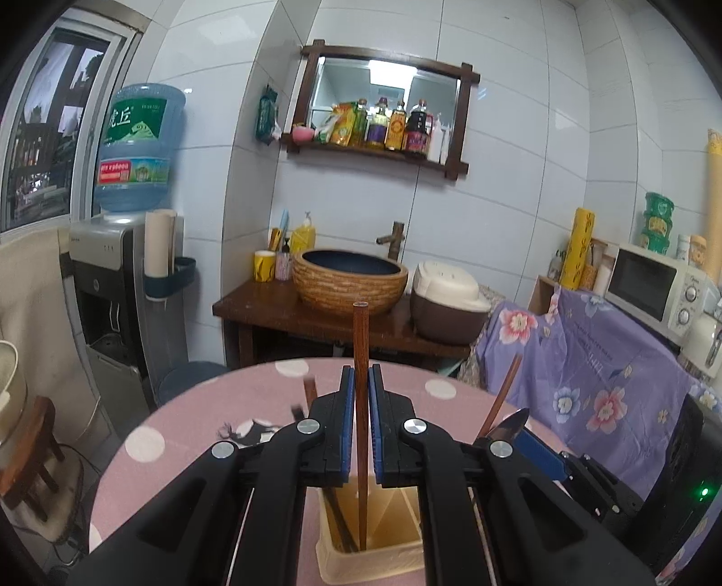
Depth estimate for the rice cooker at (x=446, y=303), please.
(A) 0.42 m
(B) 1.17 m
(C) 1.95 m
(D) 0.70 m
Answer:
D
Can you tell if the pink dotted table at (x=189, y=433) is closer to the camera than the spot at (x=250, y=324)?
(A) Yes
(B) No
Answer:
A
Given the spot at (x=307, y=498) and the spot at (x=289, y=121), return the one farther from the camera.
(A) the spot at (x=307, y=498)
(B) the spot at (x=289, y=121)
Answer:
B
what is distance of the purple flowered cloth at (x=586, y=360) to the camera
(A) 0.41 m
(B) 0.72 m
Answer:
B
